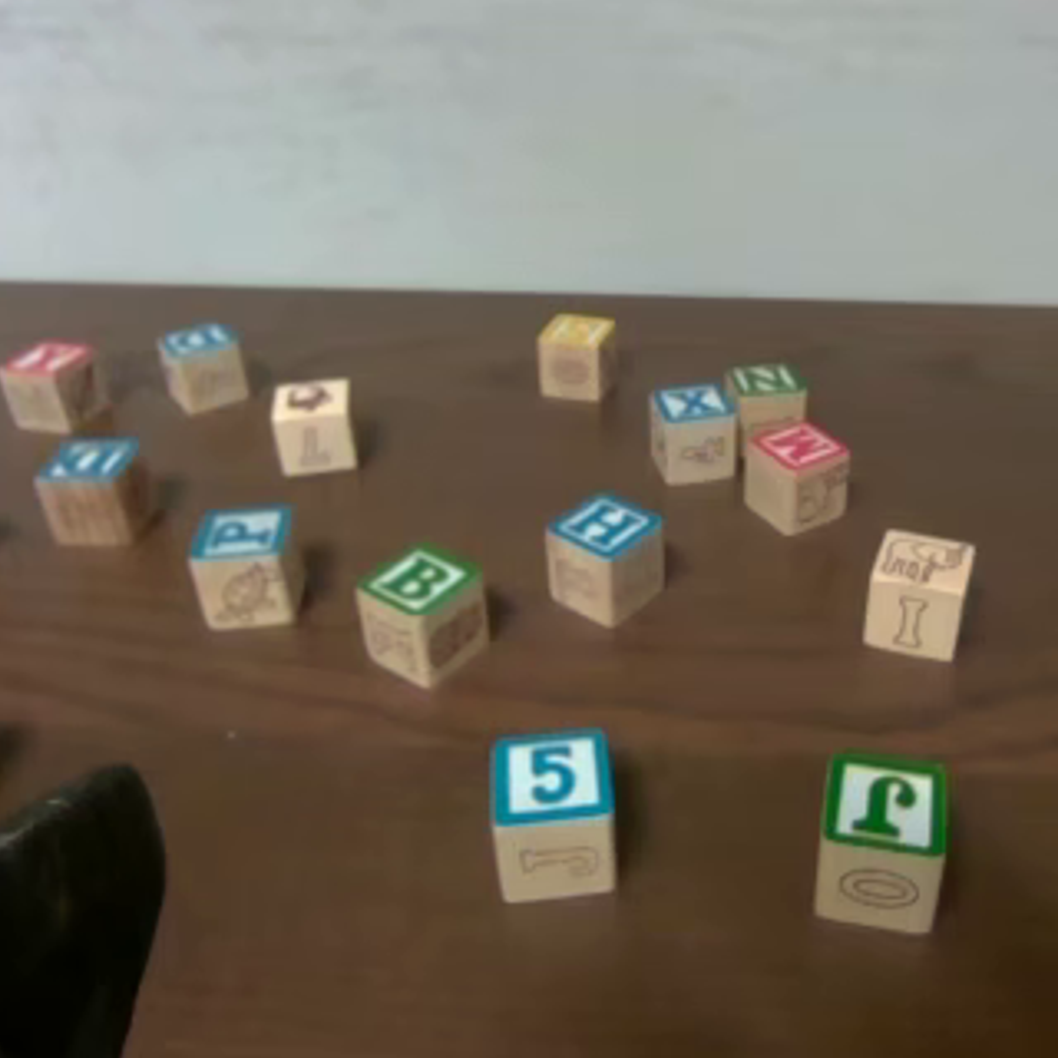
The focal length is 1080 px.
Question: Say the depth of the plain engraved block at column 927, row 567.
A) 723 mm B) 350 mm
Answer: B)

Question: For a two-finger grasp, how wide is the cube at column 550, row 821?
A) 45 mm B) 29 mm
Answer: B)

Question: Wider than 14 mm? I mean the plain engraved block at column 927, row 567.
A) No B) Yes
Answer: B)

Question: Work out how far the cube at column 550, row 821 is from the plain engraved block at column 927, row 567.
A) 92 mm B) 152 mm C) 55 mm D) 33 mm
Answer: B)

